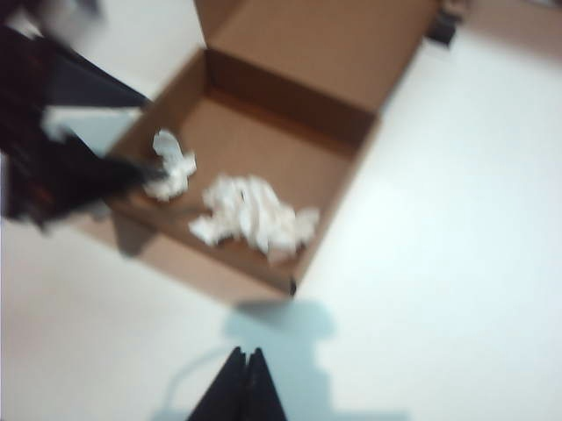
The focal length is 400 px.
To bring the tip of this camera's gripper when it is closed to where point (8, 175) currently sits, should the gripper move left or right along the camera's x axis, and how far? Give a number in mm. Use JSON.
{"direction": "left", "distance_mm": 129}

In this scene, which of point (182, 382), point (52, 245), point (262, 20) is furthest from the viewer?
point (262, 20)

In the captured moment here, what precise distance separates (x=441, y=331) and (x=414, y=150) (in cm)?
18.6

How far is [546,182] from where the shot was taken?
40.8cm

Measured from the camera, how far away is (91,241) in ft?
1.265

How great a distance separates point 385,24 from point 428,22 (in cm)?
4.4

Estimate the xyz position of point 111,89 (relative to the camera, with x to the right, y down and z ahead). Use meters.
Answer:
(-0.127, -0.088, 0.292)

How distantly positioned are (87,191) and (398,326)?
10.52 inches

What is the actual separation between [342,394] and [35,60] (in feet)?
1.083

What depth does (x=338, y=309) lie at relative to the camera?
0.355 meters

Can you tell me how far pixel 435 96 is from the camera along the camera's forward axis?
1.502 feet

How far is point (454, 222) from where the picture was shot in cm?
39.1

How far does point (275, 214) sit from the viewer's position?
1.187 feet

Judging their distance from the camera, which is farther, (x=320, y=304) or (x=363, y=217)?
(x=363, y=217)

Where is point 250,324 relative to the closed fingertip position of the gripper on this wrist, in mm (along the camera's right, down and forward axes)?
(-22, 64, 255)

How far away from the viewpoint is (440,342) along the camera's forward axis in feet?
1.123

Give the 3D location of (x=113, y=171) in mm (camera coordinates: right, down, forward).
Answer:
(-111, -24, 259)

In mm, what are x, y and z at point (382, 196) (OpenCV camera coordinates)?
(97, -13, 404)

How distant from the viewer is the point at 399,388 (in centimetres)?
32.7

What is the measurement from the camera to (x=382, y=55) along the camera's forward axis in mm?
405

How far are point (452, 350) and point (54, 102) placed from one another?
368mm

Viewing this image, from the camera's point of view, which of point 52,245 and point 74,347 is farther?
point 52,245

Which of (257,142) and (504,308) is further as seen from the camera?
(257,142)

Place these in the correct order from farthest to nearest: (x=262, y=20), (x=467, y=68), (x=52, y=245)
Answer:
(x=467, y=68), (x=262, y=20), (x=52, y=245)

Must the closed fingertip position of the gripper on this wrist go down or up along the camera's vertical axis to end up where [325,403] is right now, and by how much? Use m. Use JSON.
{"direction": "down", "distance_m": 0.120}

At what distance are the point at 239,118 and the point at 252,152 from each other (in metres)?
0.047

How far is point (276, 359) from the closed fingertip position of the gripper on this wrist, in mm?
258
